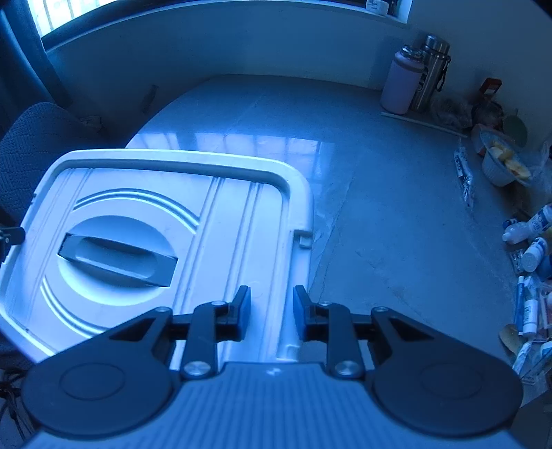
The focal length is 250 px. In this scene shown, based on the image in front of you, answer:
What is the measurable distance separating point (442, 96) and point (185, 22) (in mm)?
768

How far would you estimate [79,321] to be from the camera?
14.9 cm

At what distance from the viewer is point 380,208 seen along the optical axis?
430 millimetres

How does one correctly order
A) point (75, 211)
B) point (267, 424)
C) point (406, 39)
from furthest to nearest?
point (406, 39) → point (75, 211) → point (267, 424)

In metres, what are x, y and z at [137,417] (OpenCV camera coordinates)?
(-0.027, 0.037, 0.036)

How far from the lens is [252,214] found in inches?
7.85

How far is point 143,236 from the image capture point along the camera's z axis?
0.186 m

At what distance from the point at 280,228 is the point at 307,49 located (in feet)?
2.071

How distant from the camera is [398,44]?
19.73 inches

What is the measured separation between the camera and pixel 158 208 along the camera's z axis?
0.655 feet

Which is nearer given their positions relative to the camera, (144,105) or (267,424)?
(267,424)

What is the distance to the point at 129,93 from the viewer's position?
701 mm

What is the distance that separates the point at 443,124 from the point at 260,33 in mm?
572

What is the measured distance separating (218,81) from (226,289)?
685mm

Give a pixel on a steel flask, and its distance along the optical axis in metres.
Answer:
(431,73), 0.486 metres

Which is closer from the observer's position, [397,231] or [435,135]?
[397,231]

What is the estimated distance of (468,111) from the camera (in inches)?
21.61

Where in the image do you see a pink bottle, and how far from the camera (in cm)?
(402, 83), 50.7 cm

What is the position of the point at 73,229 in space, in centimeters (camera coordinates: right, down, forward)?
(-18.9, -0.2, 18.8)
